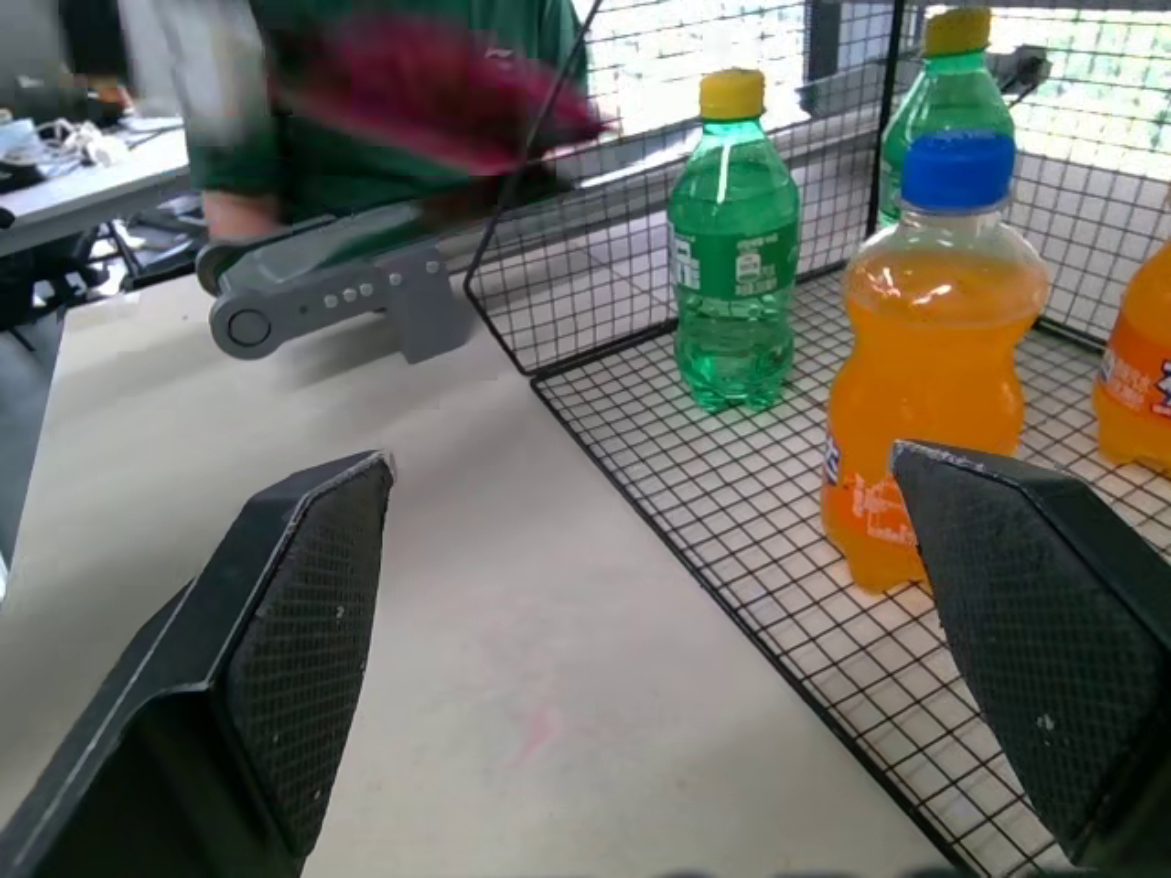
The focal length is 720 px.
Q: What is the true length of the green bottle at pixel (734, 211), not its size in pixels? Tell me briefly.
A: Approximately 15.9 cm.
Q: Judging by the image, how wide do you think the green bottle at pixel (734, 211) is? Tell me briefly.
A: Probably around 5.8 cm.
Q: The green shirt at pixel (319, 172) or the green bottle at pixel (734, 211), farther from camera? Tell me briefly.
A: The green shirt lies farther out.
